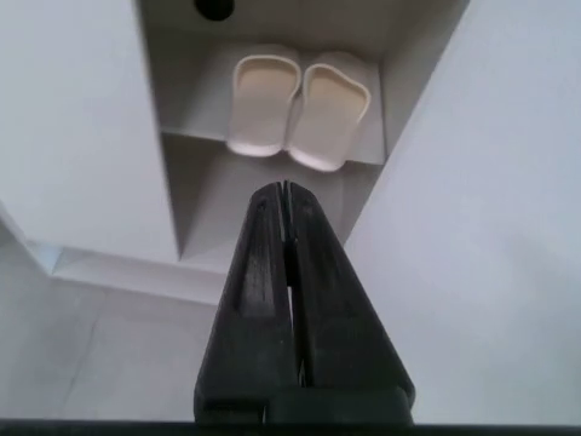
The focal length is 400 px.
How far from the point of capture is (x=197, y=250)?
0.65 m

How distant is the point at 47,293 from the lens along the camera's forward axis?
70.2 centimetres

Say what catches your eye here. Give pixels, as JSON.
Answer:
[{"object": "open door", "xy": [524, 218]}]

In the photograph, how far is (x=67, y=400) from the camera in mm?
608

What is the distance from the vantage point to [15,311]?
0.67 metres

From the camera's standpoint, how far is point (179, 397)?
632 millimetres

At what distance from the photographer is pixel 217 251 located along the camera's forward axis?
64.9 cm
